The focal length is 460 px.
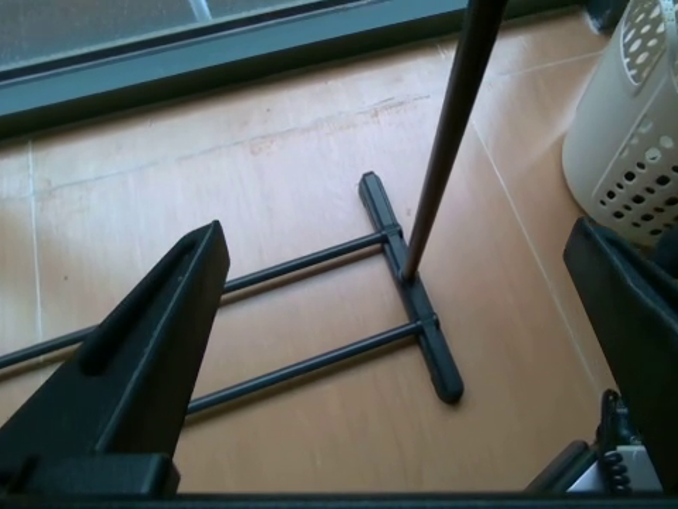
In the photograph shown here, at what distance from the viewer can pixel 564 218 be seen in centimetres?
77.9

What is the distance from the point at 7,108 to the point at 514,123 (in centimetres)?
90.9

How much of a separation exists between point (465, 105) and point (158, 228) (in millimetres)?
627

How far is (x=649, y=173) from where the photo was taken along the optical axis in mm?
582

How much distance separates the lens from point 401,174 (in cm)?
82.0

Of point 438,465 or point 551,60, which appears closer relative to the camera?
point 438,465

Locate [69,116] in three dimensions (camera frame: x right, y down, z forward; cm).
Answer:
(-48.9, -25.2, 86.6)

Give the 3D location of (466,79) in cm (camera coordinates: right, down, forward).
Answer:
(8.1, -11.1, 28.9)

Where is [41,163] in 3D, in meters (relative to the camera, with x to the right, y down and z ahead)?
(-0.531, -0.164, 0.853)

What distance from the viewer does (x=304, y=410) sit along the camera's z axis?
2.259 ft

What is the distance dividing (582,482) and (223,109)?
2.642 feet

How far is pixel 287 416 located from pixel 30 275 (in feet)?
1.588

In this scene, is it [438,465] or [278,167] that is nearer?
[438,465]

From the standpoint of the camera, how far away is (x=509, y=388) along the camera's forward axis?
688 mm

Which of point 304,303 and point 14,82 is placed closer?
point 304,303

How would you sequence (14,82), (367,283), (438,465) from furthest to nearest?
(14,82), (367,283), (438,465)

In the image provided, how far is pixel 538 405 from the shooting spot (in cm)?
67.8

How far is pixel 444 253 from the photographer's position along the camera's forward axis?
76.6 cm

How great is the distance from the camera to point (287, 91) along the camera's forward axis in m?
0.890

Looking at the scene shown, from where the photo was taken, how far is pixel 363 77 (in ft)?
2.938

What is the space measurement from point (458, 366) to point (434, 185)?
0.373 meters

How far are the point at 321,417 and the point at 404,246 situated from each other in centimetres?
29.0

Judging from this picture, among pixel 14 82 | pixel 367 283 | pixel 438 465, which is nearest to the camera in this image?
pixel 438 465
